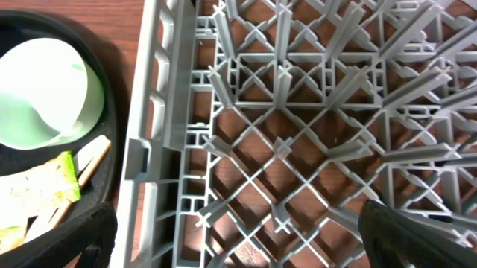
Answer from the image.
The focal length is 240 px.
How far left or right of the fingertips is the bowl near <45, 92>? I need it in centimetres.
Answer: 23.0 cm left
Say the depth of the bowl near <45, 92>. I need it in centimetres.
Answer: 28.6 cm
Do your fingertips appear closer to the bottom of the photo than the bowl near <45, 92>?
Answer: yes
